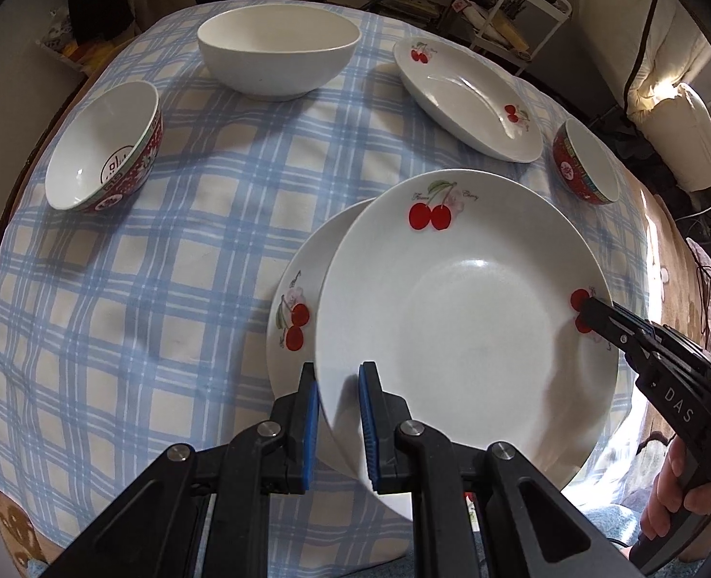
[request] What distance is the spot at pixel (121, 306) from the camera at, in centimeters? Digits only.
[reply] 15.1
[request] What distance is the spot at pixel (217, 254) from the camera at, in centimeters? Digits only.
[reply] 17.7
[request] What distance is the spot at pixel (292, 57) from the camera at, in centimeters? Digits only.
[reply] 14.8
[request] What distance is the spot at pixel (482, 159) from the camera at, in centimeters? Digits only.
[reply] 24.1
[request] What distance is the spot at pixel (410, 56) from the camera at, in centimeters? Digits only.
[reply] 24.3
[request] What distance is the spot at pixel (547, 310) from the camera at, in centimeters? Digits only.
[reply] 16.0
